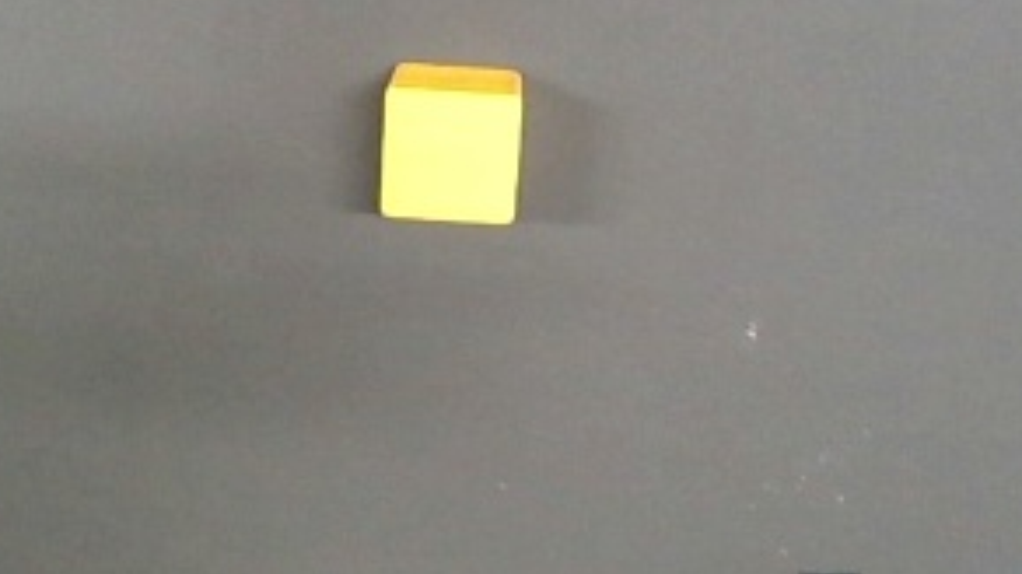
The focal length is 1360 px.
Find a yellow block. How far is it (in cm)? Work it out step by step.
Position in the image: (446, 113)
Edges: (383, 143), (519, 143)
Size in pixels = 519 - 383 = 136 px
Physical size: about 5.0 cm
Distance from the camera = focal length * physical size / size in pixels = 1360 * 5.0 / 136 = 50.0 cm
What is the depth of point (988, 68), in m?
0.545
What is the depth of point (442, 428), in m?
0.586
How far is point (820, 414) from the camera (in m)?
0.582
